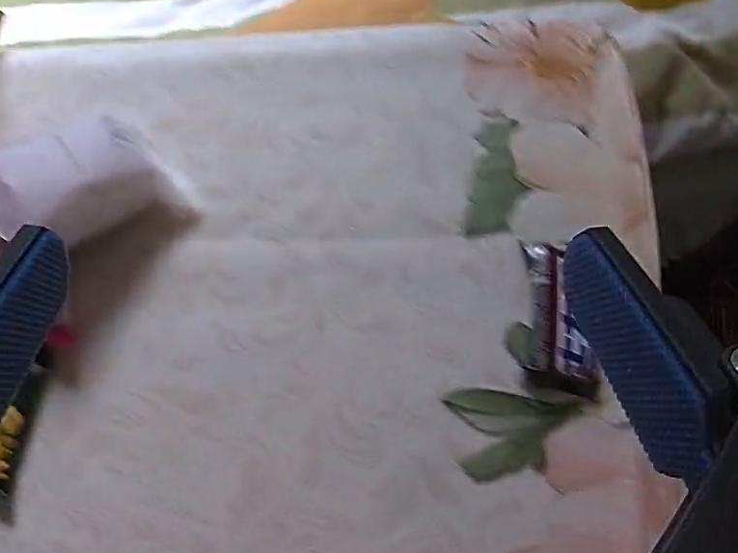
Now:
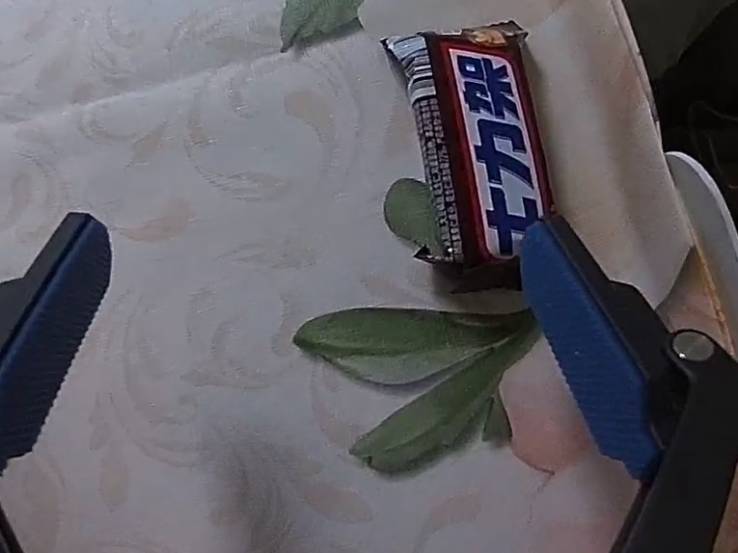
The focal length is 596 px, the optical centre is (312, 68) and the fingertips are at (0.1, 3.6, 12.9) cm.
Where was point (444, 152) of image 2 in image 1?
[546, 314]
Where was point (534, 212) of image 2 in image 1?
[585, 354]
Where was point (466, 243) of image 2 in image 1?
[546, 362]
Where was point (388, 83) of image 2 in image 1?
[519, 267]
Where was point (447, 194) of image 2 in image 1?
[543, 336]
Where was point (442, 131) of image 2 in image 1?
[547, 303]
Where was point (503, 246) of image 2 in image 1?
[565, 367]
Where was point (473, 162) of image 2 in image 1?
[559, 322]
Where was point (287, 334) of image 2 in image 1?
[438, 397]
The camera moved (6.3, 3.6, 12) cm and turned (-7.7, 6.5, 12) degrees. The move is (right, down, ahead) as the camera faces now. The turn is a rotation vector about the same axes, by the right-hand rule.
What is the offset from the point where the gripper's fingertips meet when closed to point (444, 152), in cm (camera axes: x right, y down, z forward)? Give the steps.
Match in image 1: (546, 314)
Lens distortion: too large to triangulate
Estimated depth ≈ 14.1 cm
Right of the camera = (x − centre x) × depth / focal length = (444 − 312) × 14.1 / 596 = 3.1 cm
Down from the camera = (y − centre y) × depth / focal length = (152 − 68) × 14.1 / 596 = 2.0 cm
From the fingertips = (right, down, depth) − fingertips = (3.1, 2.0, 14.1) − (0.1, 3.6, 12.9) = (3.0, -1.6, 1.2) cm
Between the fingers? no
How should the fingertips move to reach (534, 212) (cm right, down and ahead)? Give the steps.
Match in image 1: (585, 354)
Lens distortion: too large to triangulate
Estimated depth ≈ 13.2 cm
Right of the camera ≈ 5.3 cm
Down from the camera ≈ 3.4 cm
From the fingertips = (right, down, depth) − fingertips = (5.3, 3.4, 13.2) − (0.1, 3.6, 12.9) = (5.2, -0.2, 0.3) cm
Between the fingers? no
